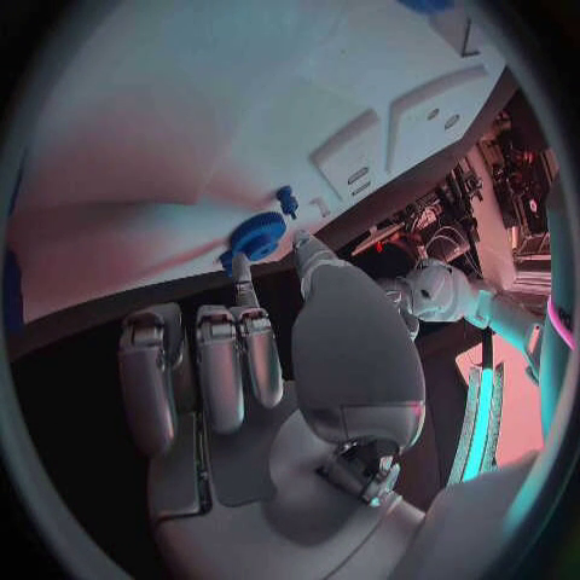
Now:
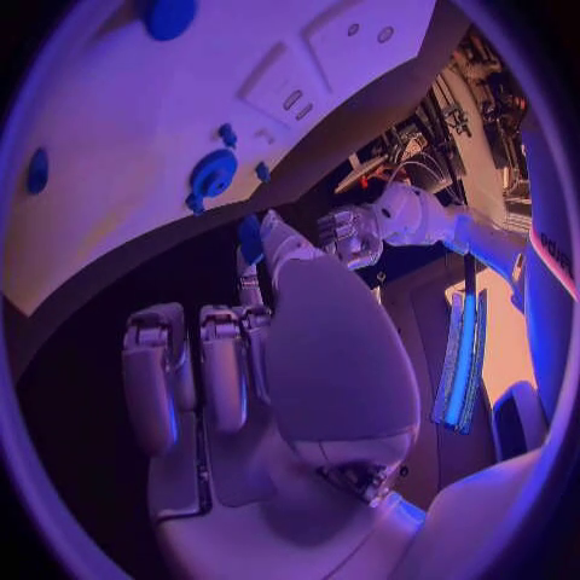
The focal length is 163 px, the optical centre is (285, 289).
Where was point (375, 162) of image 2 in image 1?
[392, 229]
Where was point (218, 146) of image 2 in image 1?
[270, 209]
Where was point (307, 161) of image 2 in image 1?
[340, 230]
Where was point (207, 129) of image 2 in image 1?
[266, 187]
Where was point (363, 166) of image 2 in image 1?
[379, 232]
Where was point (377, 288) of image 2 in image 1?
hidden
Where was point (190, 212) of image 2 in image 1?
[220, 268]
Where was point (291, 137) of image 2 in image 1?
[338, 208]
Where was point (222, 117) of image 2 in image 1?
[285, 179]
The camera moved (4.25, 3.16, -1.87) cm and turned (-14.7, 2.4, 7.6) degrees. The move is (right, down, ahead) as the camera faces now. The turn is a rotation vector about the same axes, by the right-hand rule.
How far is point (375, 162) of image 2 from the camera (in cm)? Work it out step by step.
Same point in image 1: (392, 229)
Lens distortion: too large to triangulate
Depth by eye ≈ 114.9 cm
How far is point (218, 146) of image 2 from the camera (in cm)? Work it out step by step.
Same point in image 1: (270, 209)
Lens distortion: too large to triangulate
Depth by eye ≈ 13.8 cm
